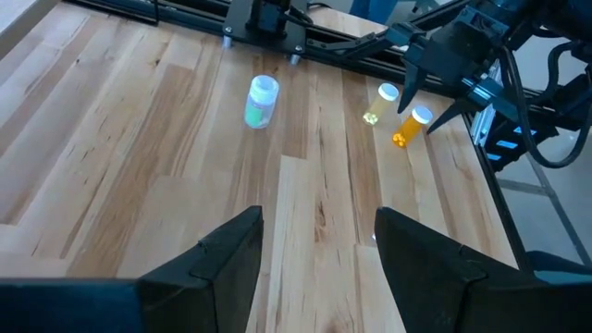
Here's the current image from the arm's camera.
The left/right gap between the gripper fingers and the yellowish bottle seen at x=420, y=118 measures 15 centimeters right.
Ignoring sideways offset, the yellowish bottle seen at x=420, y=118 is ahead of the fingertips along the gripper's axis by 30 centimeters.
